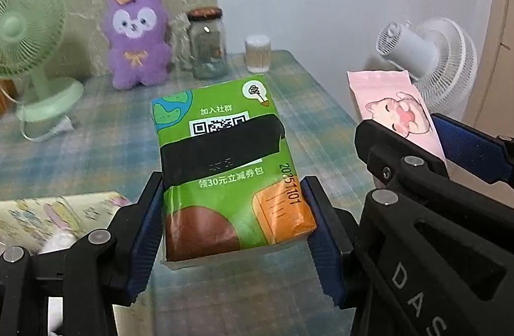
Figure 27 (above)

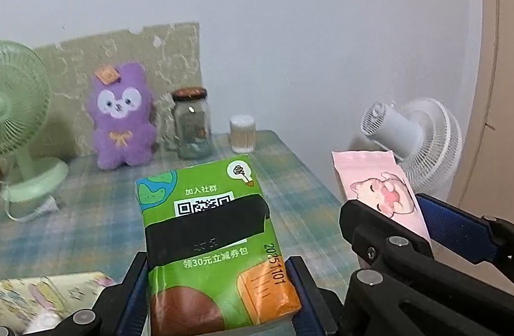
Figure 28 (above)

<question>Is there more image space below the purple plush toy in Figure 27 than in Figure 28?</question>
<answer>yes</answer>
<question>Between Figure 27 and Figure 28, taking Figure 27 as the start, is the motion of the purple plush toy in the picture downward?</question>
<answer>yes</answer>
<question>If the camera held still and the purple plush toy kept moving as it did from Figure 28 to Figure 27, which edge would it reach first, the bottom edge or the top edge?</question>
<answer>the top edge</answer>
